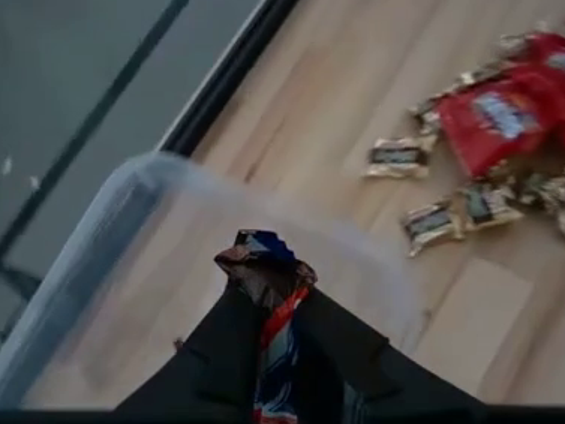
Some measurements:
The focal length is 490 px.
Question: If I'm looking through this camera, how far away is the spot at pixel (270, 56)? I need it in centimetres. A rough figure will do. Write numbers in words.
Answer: forty-eight centimetres

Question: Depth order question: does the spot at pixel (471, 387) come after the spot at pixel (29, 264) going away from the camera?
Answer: nope

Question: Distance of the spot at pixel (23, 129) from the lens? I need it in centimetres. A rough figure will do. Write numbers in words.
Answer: one hundred seventy-five centimetres

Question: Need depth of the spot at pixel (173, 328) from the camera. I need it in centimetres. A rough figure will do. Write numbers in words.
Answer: thirty-nine centimetres

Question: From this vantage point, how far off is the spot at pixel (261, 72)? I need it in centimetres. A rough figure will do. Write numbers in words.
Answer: forty-seven centimetres

